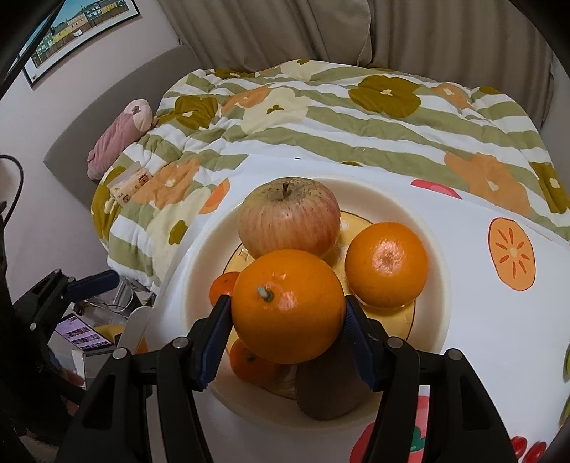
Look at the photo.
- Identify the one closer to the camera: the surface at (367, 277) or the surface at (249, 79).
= surface at (367, 277)
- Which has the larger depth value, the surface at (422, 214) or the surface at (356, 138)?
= surface at (356, 138)
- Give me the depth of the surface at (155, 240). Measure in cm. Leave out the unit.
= 52.3
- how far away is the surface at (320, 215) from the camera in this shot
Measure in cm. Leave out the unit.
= 13.0
